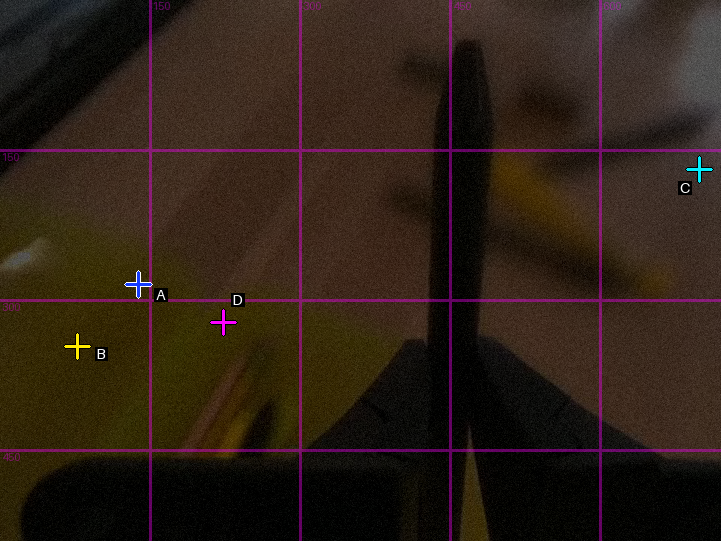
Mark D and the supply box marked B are 6.6 cm apart.
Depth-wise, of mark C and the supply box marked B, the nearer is the supply box marked B.
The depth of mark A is 24.9 cm.
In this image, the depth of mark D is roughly 24.1 cm.
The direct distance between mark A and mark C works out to 35.3 cm.
